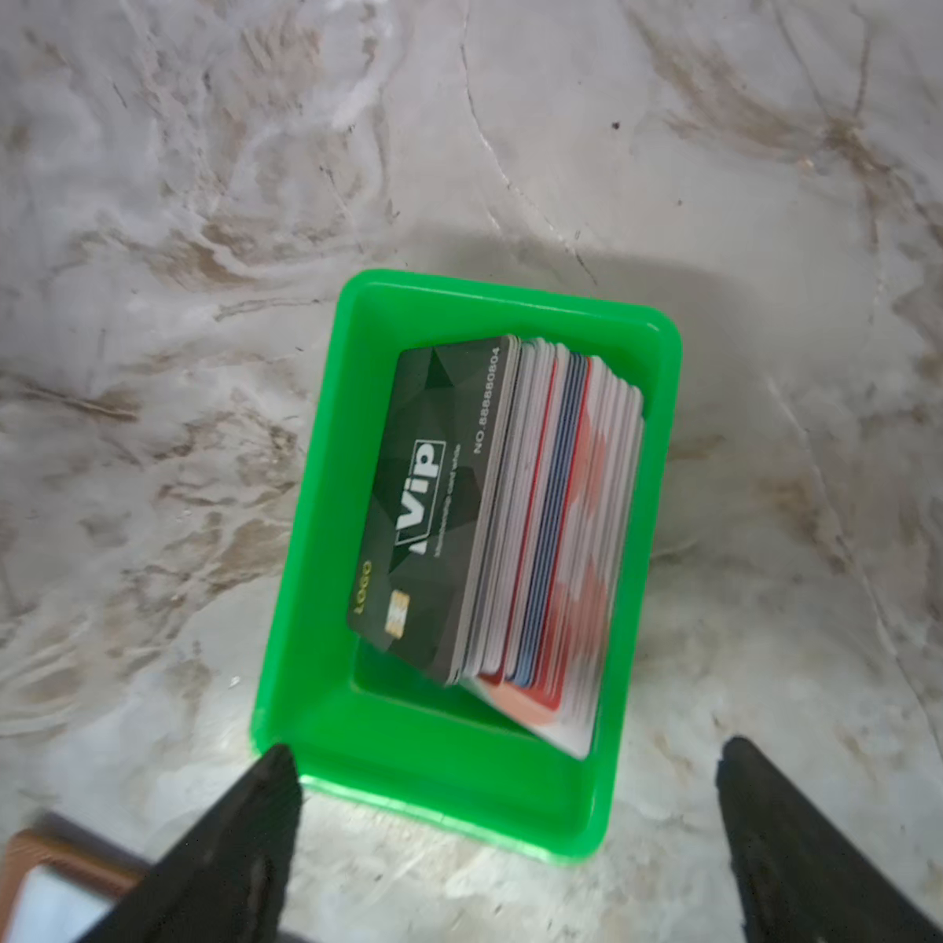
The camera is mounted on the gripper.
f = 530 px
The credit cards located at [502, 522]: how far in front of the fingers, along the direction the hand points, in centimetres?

roughly 5.8 centimetres

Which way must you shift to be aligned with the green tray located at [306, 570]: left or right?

left

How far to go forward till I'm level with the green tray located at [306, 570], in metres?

roughly 0.058 metres

